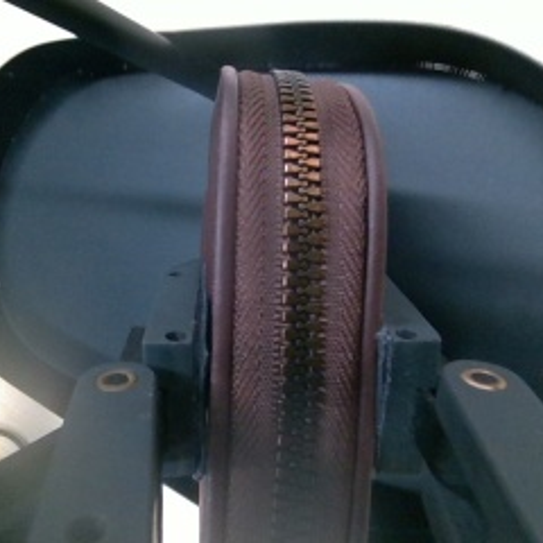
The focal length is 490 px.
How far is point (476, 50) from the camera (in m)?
0.13
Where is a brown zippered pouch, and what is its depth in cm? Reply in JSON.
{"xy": [295, 281], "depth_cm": 7.7}
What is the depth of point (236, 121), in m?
0.08
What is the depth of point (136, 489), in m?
0.05
